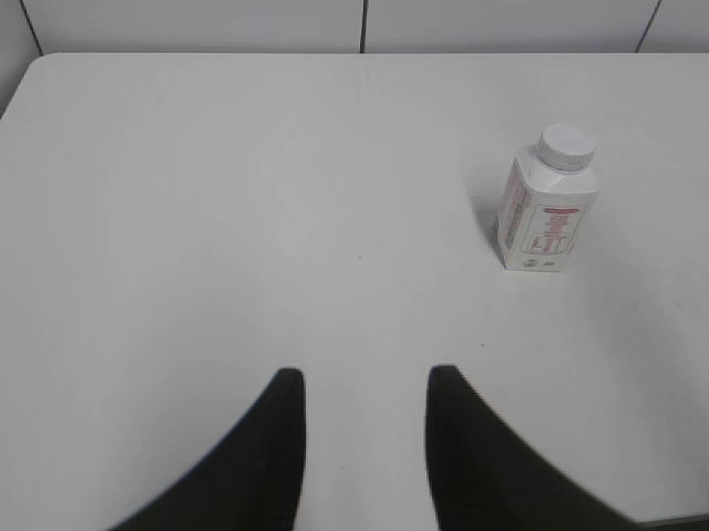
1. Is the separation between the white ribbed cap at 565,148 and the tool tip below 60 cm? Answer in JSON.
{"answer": true}
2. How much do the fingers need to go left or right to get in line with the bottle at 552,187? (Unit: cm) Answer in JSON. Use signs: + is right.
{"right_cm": 12.6}
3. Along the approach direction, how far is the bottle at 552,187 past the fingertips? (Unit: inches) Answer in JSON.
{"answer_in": 10.0}
